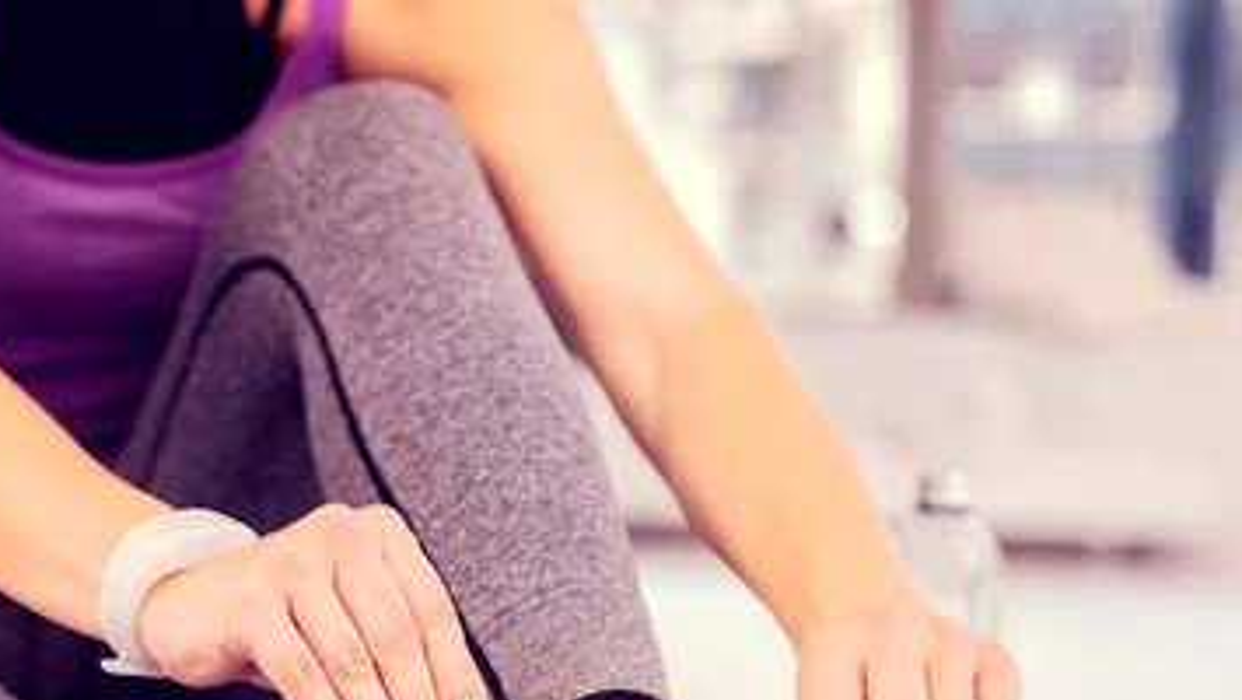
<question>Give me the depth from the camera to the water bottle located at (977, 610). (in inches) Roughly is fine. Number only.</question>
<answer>84</answer>
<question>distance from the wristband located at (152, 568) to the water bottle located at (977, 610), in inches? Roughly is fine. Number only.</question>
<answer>35</answer>
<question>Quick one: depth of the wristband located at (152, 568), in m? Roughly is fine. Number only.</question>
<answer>1.34</answer>
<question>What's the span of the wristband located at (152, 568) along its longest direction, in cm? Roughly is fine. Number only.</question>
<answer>6</answer>
